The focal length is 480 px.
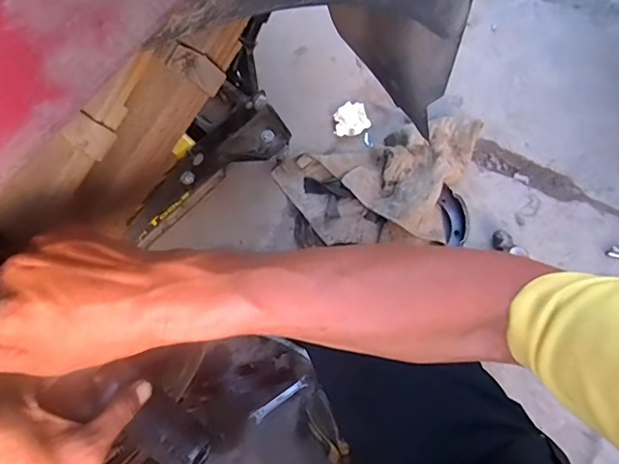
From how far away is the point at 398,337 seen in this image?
329 millimetres

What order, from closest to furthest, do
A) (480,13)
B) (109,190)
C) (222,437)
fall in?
(109,190)
(222,437)
(480,13)

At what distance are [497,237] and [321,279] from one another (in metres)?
0.666

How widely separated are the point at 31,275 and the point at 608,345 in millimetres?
325

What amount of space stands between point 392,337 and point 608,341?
124mm

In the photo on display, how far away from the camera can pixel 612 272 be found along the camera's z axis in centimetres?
91.5

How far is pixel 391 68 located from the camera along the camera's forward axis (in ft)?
1.615

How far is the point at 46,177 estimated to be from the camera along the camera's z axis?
0.361 meters

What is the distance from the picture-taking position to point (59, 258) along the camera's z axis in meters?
0.299

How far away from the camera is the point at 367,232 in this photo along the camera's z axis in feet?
3.050

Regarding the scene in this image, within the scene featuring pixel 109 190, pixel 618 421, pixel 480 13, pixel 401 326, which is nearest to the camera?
pixel 618 421

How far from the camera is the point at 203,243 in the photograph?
40.35 inches

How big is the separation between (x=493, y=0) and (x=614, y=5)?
29.9 centimetres

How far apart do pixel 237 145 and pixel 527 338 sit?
27.99 inches

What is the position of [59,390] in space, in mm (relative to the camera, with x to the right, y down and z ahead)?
(-184, 114, 366)

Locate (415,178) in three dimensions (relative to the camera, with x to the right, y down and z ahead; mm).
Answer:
(203, -106, 918)

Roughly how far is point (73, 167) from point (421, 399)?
427 millimetres

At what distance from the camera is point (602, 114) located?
99.6cm

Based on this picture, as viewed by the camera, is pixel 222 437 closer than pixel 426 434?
No

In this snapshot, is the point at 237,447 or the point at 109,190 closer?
the point at 109,190

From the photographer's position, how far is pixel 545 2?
43.21 inches

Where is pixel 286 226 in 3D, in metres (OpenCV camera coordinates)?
(-0.045, -0.013, 0.951)

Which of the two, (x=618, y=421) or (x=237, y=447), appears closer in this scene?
(x=618, y=421)
